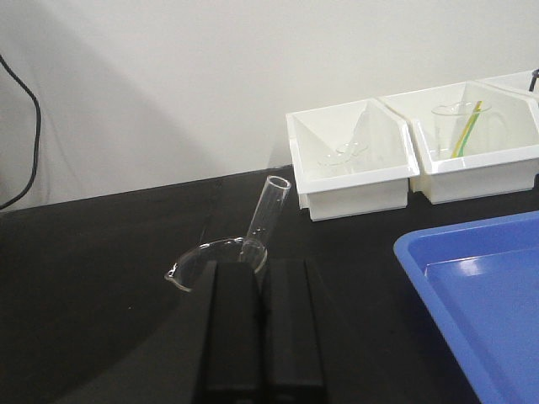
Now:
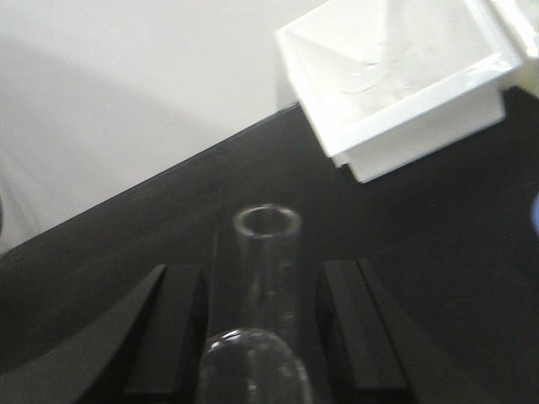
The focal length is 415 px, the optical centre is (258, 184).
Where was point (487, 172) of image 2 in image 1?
[387, 230]
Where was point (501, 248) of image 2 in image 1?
[380, 265]
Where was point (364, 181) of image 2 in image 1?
[314, 220]
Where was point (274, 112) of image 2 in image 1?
[264, 168]
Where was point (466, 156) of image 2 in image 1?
[380, 220]
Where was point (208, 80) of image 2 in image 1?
[226, 130]
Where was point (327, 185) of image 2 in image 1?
[290, 218]
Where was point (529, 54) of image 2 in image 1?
[426, 171]
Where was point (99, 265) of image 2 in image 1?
[104, 233]
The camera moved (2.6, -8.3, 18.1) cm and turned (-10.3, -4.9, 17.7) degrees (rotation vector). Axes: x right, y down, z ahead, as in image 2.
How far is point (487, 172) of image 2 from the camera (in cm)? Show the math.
Match in image 1: (387, 230)
Lens distortion: small
Without the rotation = (387, 230) rotated by (10.3, 4.9, -17.7) degrees = (424, 108)
Shift in y = 108 - 172 = -64 px
Pixels from centre = 108 - 184 = -76 px
Depth = (focal length × move down - pixels from centre × move ahead) / shift = (415 × (-8.3) - (-76) × 18.1) / (-64) = (-3444.5 - (-1375.6)) / (-64) = -2068.9 / (-64) = 32.3 cm
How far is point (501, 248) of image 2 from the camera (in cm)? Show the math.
Match in image 1: (380, 265)
Lens distortion: small
Without the rotation = (380, 265) rotated by (10.3, 4.9, -17.7) degrees = (426, 145)
Shift in y = 145 - 248 = -103 px
Pixels from centre = 145 - 184 = -39 px
Depth = (focal length × move down - pixels from centre × move ahead) / shift = (415 × (-8.3) - (-39) × 18.1) / (-103) = (-3444.5 - (-705.9)) / (-103) = -2738.6 / (-103) = 26.6 cm
